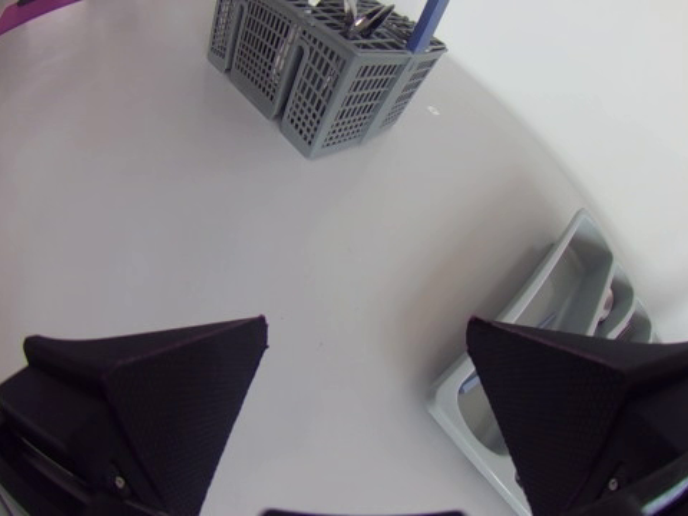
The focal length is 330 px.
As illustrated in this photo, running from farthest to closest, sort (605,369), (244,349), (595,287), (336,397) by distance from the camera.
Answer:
1. (595,287)
2. (336,397)
3. (244,349)
4. (605,369)

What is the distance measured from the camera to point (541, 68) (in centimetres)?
48.2

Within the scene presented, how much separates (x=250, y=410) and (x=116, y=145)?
0.243m

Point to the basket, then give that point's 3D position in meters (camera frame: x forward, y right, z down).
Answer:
(320, 65), at (0.235, -0.022, -0.158)

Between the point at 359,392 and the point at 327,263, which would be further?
the point at 327,263

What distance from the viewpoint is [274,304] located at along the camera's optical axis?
218 millimetres

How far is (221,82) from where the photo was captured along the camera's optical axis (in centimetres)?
30.5

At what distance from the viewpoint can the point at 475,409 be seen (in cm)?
22.7

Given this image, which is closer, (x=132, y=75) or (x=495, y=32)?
(x=132, y=75)

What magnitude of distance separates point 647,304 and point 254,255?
32.31 inches

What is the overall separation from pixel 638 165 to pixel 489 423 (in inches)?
23.08

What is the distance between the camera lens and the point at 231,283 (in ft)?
0.703

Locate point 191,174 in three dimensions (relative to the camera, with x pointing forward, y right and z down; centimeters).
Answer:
(24.1, -12.7, -6.7)

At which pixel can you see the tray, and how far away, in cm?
[555,310], 31.7 cm

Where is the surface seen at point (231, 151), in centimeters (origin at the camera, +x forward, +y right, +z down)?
(26.6, -10.1, -9.3)

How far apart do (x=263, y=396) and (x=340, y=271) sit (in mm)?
109

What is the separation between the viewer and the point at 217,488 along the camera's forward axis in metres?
0.148

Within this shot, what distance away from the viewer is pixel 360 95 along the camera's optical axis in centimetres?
25.8

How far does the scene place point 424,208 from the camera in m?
0.318
